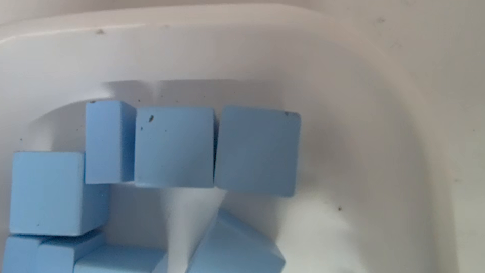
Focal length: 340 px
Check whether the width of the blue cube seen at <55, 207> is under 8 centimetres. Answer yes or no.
Yes.
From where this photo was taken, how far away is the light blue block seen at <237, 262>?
12.4 centimetres.
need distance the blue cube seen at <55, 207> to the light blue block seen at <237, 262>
7.2 centimetres.
